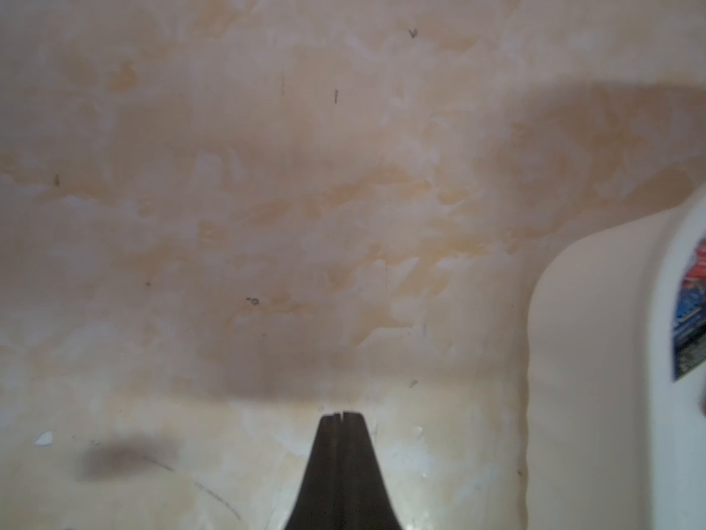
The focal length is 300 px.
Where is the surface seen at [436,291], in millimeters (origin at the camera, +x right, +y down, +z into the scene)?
(37, 11, 137)

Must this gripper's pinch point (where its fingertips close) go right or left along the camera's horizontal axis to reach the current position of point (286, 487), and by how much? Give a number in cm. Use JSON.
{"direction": "left", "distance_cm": 2.4}

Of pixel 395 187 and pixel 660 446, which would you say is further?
pixel 395 187

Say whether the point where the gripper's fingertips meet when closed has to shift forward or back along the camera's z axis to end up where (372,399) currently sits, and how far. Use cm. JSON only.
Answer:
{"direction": "forward", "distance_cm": 3.6}

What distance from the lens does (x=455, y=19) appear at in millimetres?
148

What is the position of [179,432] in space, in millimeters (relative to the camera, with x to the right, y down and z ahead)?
(-74, 67, 124)

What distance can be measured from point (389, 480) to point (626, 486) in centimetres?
8.2

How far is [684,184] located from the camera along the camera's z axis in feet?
0.495

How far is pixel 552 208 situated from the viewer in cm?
14.4

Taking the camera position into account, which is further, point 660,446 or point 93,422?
point 93,422

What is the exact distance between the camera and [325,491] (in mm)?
64

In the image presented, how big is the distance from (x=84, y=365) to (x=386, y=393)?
0.131m

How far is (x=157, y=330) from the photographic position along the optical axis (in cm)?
12.6

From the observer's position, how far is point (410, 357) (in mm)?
134

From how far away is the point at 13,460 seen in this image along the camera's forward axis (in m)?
0.118

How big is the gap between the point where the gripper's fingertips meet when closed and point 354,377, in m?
0.036

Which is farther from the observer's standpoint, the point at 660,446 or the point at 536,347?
the point at 536,347

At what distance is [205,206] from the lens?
0.131 meters

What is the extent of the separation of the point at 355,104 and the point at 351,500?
0.140 meters

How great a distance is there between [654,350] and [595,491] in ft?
0.142

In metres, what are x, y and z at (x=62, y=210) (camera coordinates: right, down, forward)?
(-0.130, -0.023, 0.126)

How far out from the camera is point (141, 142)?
0.131 m

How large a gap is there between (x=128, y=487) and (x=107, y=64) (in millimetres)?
176

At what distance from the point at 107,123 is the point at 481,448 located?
21.7 cm

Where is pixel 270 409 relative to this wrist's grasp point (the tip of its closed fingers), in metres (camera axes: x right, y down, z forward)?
(-0.031, 0.009, 0.032)
